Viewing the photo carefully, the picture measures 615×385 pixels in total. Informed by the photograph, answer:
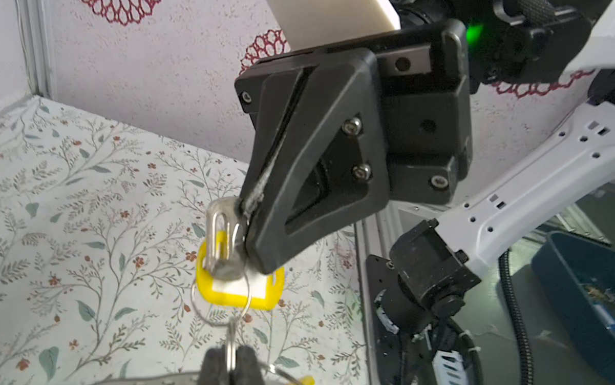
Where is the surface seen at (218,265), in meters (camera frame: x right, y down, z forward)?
(-0.031, 0.023, 0.116)

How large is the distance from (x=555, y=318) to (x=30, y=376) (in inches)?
29.67

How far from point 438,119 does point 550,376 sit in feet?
1.875

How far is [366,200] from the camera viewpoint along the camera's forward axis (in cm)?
16.2

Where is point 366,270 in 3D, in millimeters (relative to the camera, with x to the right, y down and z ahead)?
(86, 116, 600)

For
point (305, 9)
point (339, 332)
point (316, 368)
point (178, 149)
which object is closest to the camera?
point (305, 9)

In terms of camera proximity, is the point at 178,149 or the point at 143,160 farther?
the point at 178,149

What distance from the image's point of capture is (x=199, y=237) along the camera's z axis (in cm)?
52.1

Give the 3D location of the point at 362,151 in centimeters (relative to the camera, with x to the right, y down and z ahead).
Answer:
(2.1, -1.6, 15.0)

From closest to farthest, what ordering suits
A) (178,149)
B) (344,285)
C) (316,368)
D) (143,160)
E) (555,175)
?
(555,175) → (316,368) → (344,285) → (143,160) → (178,149)

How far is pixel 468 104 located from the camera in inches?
6.16

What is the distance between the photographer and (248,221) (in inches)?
4.74

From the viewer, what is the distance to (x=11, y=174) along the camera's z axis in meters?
0.466

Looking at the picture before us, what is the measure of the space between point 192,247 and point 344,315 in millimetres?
238

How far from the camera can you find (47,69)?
655 millimetres

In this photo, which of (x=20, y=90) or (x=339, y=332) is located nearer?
(x=339, y=332)

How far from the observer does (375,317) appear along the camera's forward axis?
0.528 m

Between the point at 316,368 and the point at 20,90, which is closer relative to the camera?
the point at 316,368

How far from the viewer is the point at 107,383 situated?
338 millimetres

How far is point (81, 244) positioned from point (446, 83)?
0.477m

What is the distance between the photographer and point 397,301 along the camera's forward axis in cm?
50.6

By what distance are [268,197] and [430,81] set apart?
0.268 ft

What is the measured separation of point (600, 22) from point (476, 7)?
9.7cm
